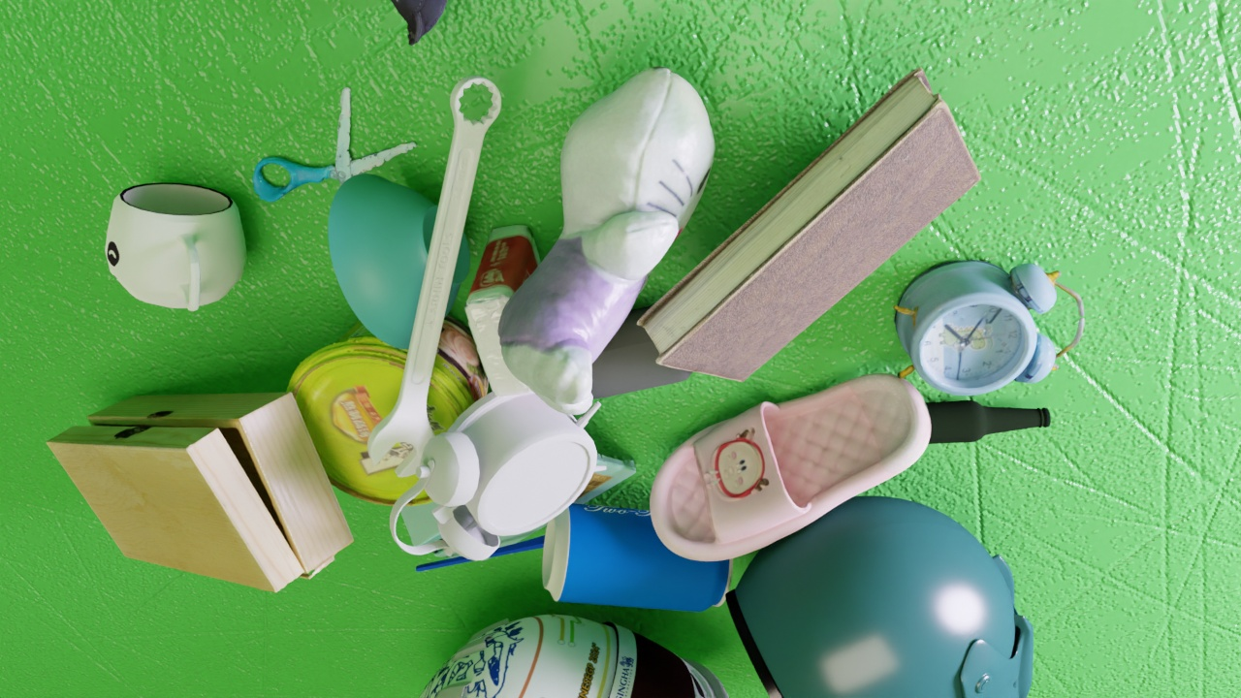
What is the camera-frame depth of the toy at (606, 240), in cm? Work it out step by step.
Edges: (679, 74), (523, 385)
Actual size parallel to the image plane ≈ 20.9 cm
Size in the image = √((679 − 523)² + (385 − 74)²) = 348 px
Focal length ≈ 890 px
Depth = focal length × actual size ÷ size in the image = 890 × 20.9 ÷ 348 = 53.5 cm
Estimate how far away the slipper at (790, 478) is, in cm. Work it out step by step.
Edges: (654, 526), (923, 398)
Actual size parallel to the image plane ≈ 22.2 cm
Size in the image = √((923 − 654)² + (526 − 398)²) = 298 px
Depth = focal length × actual size ÷ size in the image = 890 × 22.2 ÷ 298 = 66.3 cm
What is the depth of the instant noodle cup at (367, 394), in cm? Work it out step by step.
Edges: (316, 450), (475, 348)
Actual size parallel to the image plane ≈ 14.4 cm
Size in the image = √((475 − 316)² + (450 − 348)²) = 189 px
Depth = focal length × actual size ÷ size in the image = 890 × 14.4 ÷ 189 = 67.8 cm
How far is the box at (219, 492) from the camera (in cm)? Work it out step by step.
Edges: (50, 440), (352, 540)
Actual size parallel to the image plane ≈ 24.4 cm
Size in the image = √((352 − 50)² + (540 − 440)²) = 318 px
Depth = focal length × actual size ÷ size in the image = 890 × 24.4 ÷ 318 = 68.3 cm
